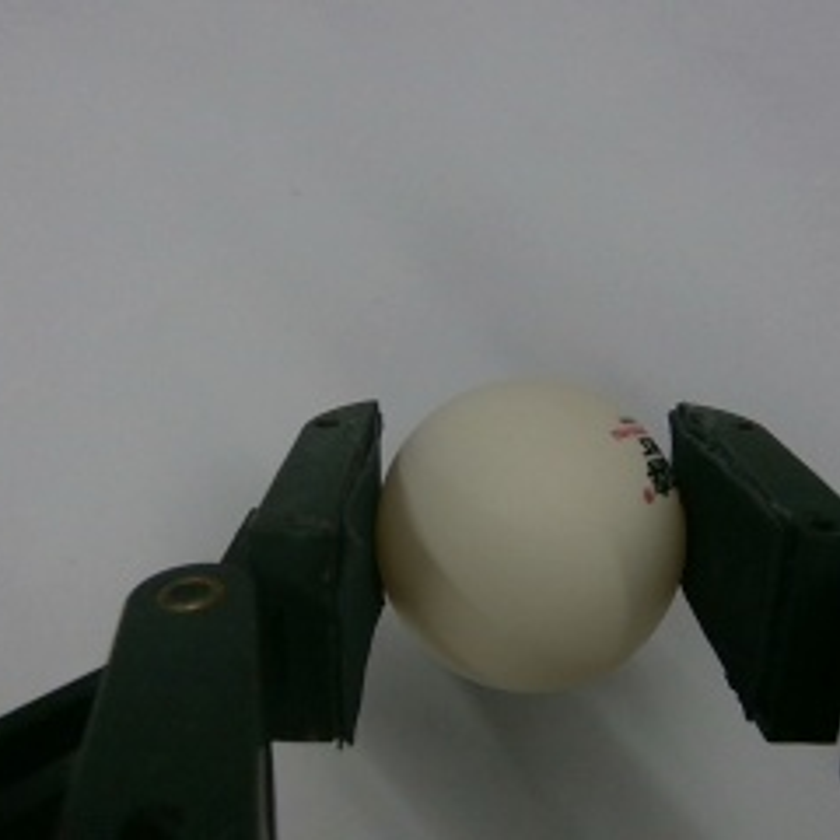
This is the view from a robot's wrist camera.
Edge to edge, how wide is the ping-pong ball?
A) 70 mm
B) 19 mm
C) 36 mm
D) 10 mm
C)
